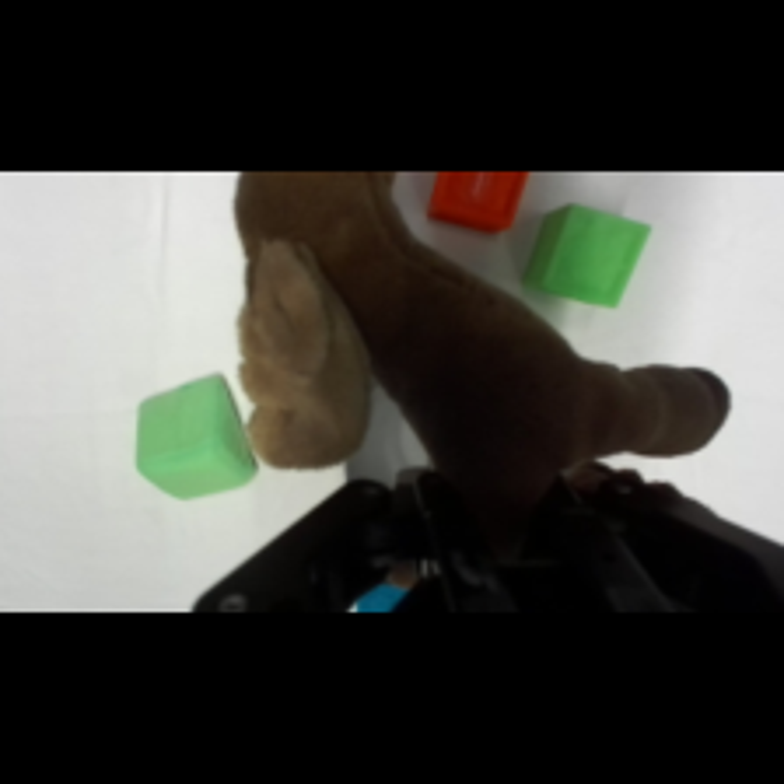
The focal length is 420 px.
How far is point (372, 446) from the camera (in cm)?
36.5
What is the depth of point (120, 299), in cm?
35.1
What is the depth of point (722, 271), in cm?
32.9
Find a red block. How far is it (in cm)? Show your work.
Position in the image: (477, 194)
Endpoints: (428, 203), (516, 203)
Size in pixels = 516 - 428 = 88 px
Actual size ~ 5.6 cm
Distance from the camera = focal length * actual size / size in pixels = 420 * 5.6 / 88 = 26.7 cm
